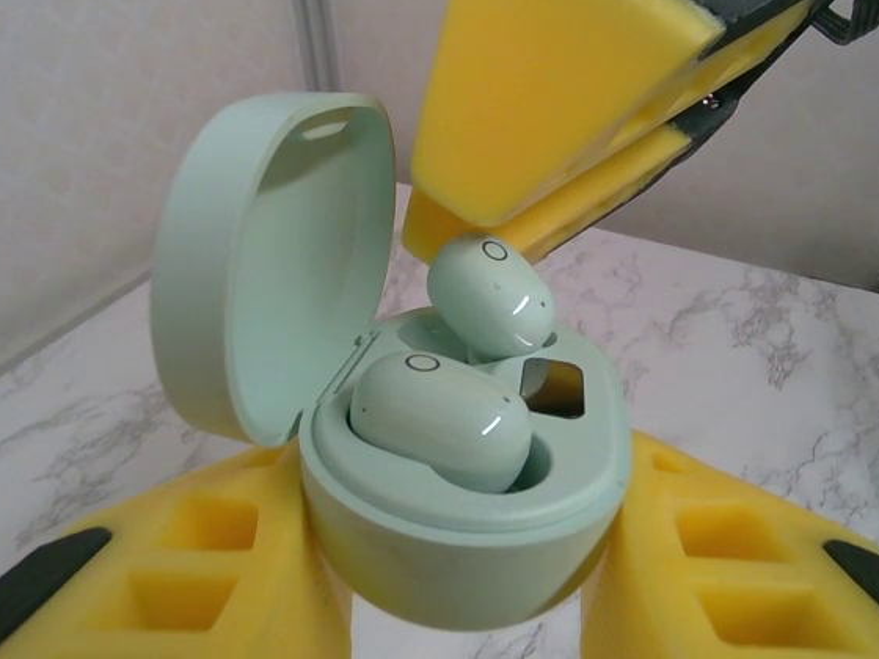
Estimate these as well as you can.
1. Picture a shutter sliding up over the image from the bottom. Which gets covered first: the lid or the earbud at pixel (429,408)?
The earbud.
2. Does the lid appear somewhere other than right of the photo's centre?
Yes.
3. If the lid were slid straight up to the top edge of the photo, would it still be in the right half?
No.
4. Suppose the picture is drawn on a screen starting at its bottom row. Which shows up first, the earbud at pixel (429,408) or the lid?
The earbud.
